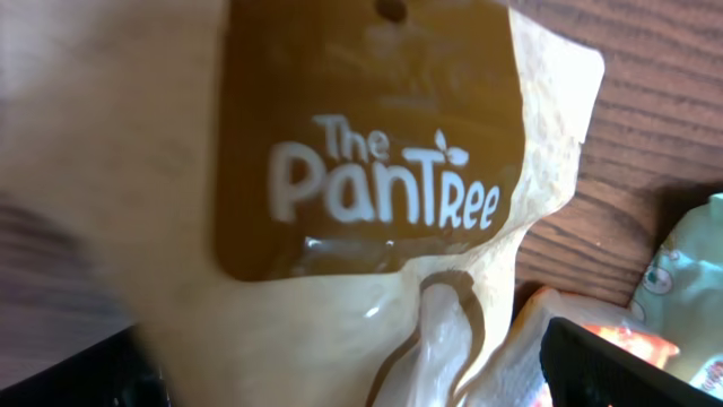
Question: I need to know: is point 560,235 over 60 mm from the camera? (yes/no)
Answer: yes

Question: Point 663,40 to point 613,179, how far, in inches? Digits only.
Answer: 1.8

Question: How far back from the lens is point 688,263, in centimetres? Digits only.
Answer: 12.5

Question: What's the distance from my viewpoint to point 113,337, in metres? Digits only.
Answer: 0.075

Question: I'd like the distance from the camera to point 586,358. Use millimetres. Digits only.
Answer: 78

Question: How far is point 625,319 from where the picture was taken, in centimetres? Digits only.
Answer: 13.5

